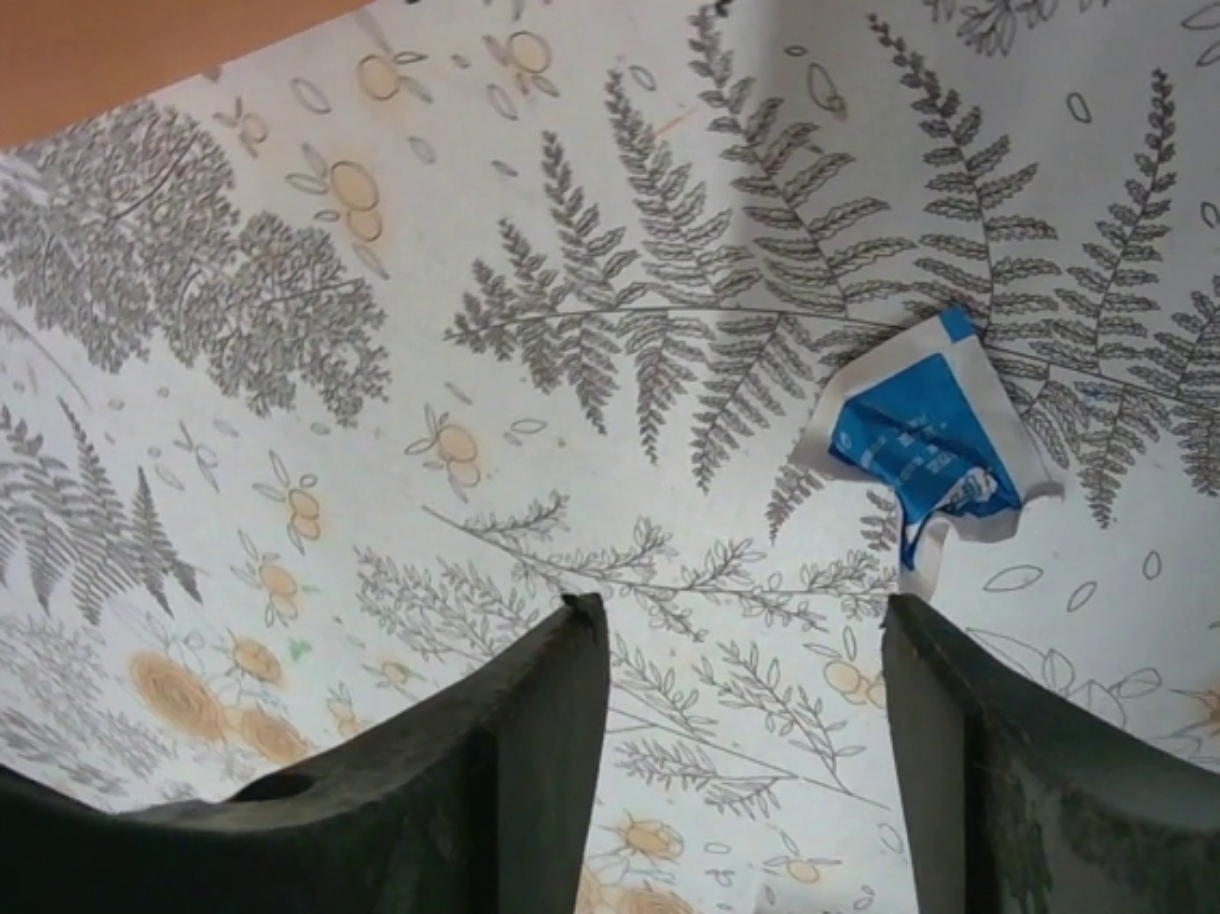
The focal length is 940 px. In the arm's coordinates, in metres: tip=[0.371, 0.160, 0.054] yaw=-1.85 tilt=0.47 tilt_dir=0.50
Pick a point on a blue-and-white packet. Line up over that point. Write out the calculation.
Blue-and-white packet: pixel (915, 427)
Where the gripper would land: (828, 469)
Offset right in the image ≈ 0.017 m
Offset up in the image ≈ 0.015 m
Image right, in the arm's axes = (cos(yaw), sin(yaw)) = (cos(-1.85), sin(-1.85)) = (-0.276, -0.961)
Image up, in the arm's axes = (-sin(yaw), cos(yaw)) = (0.961, -0.276)
Move = offset right × image right + offset up × image up = 0.017 × (-0.276, -0.961) + 0.015 × (0.961, -0.276) = (0.010, -0.020) m
New position = tip + move = (0.371, 0.160) + (0.010, -0.020) = (0.381, 0.140) m
Length of the move = √(0.010² + (-0.020)²) = 0.022 m
Lined up already (within 0.02 m)? 0.022 ≥ 0.02, so no
